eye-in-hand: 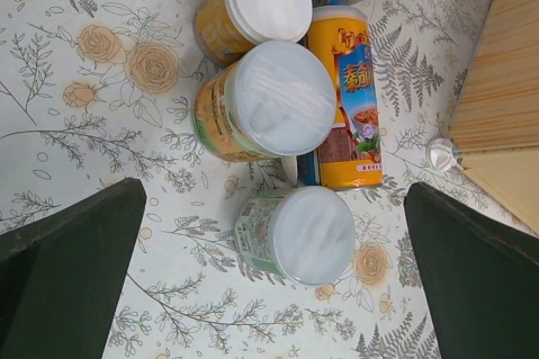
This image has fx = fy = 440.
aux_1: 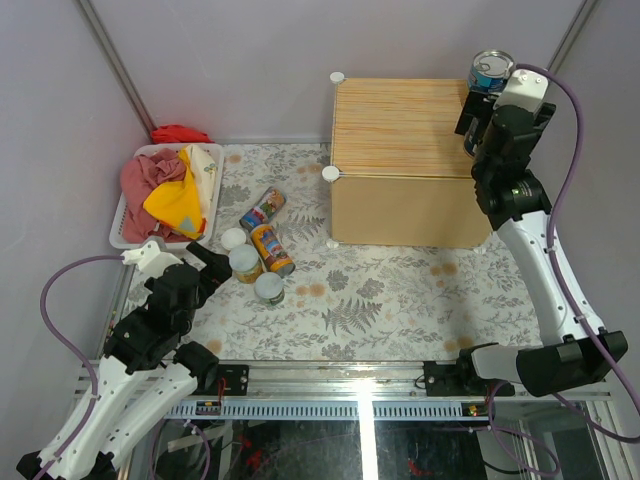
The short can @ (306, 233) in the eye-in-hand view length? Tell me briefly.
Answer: Approximately 9.1 centimetres.
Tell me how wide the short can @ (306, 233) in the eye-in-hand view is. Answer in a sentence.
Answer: I'd say 6.0 centimetres.
